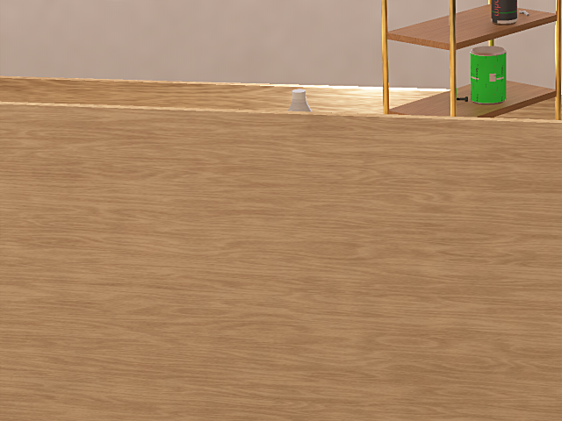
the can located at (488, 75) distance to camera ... 4.23 m
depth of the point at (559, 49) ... 4.32 m
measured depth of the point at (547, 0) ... 7.27 m
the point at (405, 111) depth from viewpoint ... 4.22 m
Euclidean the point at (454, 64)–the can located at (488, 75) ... 0.17 m
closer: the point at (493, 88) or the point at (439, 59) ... the point at (493, 88)
